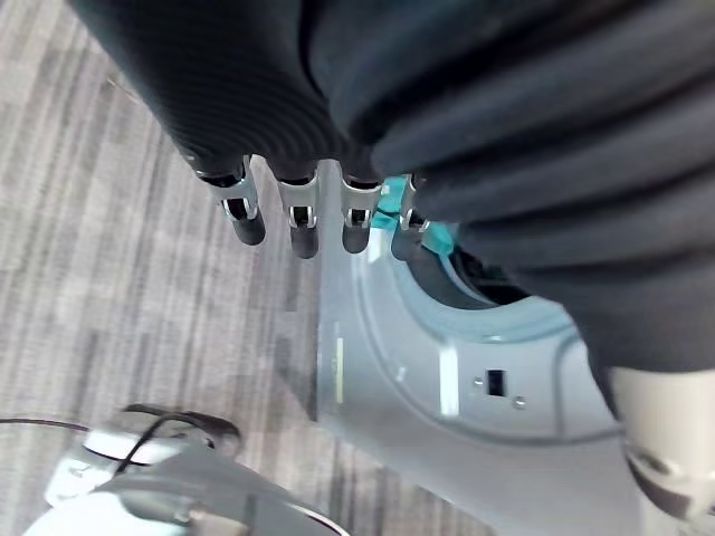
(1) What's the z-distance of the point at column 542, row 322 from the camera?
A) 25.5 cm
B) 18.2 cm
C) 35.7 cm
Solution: A) 25.5 cm
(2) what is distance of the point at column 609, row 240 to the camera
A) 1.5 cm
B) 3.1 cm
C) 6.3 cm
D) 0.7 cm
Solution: C) 6.3 cm
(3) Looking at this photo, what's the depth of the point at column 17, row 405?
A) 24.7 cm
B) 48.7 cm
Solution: B) 48.7 cm
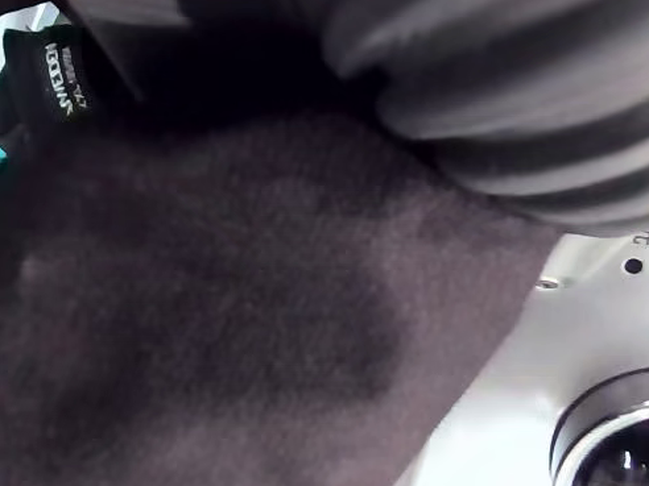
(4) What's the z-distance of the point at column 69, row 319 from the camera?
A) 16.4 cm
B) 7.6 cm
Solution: B) 7.6 cm
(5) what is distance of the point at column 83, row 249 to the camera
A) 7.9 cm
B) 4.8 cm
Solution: A) 7.9 cm
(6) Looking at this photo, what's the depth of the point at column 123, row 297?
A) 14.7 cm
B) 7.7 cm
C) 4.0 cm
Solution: B) 7.7 cm
